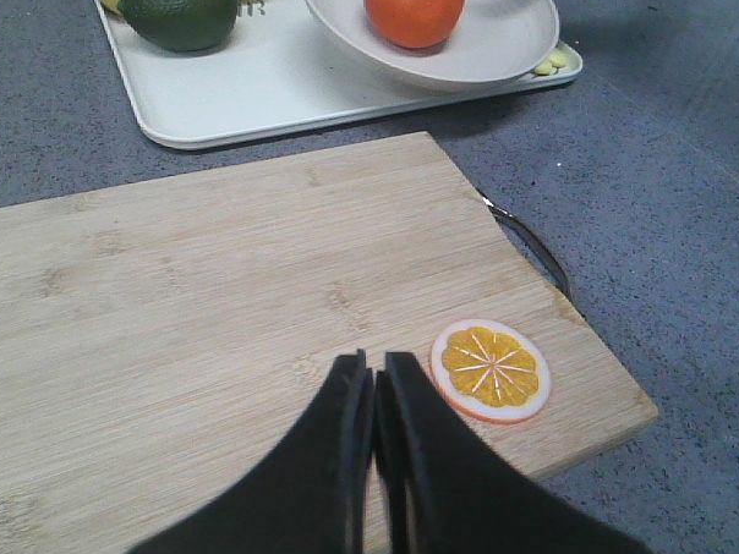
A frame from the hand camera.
Depth of the point at (x=723, y=133) from the viewer (cm)? Answer: ~48.7 centimeters
What is the distance between the camera and the point at (x=711, y=291) (cm)? Answer: ~36.6 centimeters
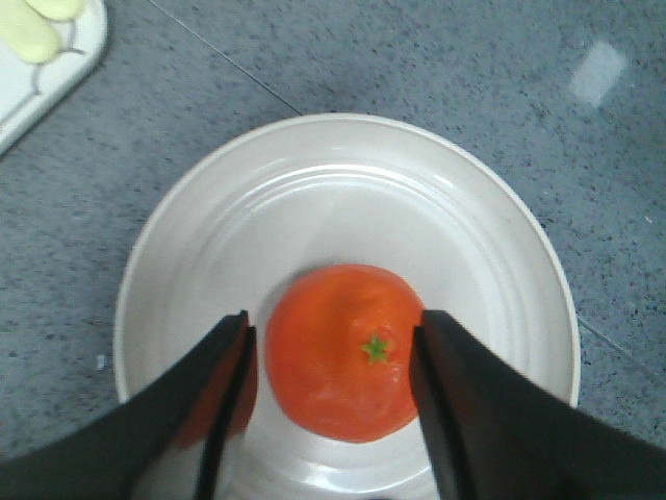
Depth of the point at (x=62, y=336) from the viewer (cm)? Answer: ~22.1 centimeters
What is the distance between the camera and the point at (x=353, y=388) (cm)? Answer: ~17.3 centimeters
